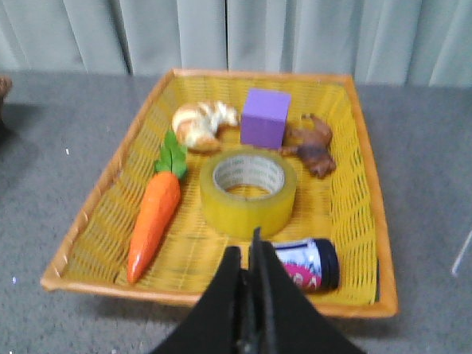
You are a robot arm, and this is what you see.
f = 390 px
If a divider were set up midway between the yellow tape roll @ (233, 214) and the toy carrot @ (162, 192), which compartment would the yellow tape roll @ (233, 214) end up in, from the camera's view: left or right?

right

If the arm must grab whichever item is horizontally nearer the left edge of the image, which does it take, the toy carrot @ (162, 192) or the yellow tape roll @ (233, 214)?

the toy carrot

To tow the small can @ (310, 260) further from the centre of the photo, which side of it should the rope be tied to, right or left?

right

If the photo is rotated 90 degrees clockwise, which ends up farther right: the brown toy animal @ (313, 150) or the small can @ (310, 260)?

the brown toy animal

